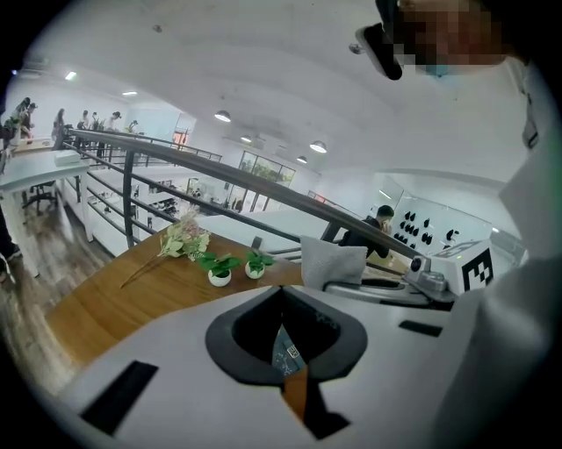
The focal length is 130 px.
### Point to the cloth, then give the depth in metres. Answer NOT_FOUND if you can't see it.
(332, 260), 0.13m

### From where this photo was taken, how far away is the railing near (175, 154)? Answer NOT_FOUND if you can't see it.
0.54m

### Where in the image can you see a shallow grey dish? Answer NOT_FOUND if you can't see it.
NOT_FOUND

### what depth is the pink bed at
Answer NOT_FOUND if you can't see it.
NOT_FOUND

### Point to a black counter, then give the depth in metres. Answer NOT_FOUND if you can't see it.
NOT_FOUND

